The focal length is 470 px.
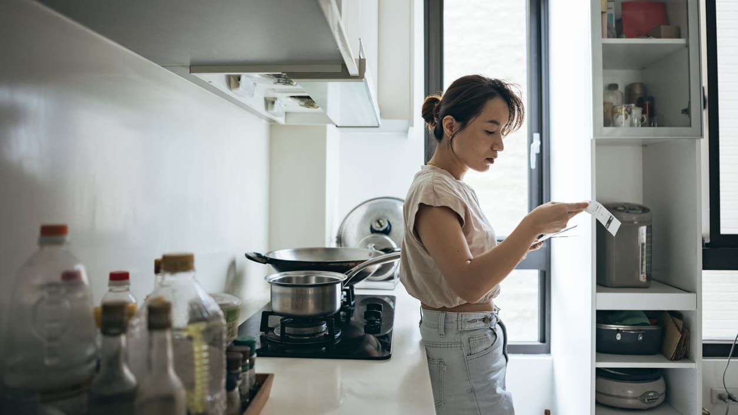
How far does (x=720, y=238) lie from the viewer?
7.14 ft

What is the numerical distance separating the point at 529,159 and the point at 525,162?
0.03 meters

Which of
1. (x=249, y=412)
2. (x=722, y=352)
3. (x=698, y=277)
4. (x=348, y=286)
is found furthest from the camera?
(x=722, y=352)

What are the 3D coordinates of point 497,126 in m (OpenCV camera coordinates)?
(0.34, -0.21, 1.25)

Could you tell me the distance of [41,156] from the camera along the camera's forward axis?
2.12 feet

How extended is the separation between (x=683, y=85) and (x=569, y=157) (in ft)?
1.72

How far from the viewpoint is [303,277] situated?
4.18ft

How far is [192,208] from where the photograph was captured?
119 centimetres

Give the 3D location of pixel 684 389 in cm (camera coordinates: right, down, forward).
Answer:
(131, 75, 195)

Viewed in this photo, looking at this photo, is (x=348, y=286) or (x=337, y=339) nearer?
(x=337, y=339)

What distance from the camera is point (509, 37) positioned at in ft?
8.71

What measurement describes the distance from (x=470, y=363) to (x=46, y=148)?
99 centimetres

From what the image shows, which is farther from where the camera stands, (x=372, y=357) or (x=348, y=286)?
(x=348, y=286)

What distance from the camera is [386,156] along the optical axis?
2588mm

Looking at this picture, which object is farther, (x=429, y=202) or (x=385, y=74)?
(x=385, y=74)

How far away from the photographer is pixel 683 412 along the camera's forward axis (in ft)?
6.43

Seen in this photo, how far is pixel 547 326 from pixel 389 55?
1.66 m

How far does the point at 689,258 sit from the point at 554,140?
0.87 metres

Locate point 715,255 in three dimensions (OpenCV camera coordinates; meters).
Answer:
(1.60, 0.22, 2.18)

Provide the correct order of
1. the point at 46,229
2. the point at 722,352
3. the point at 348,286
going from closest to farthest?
1. the point at 46,229
2. the point at 348,286
3. the point at 722,352

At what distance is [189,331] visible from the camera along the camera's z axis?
52 centimetres

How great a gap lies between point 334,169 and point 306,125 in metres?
0.41

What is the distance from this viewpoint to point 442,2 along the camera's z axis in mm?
2645
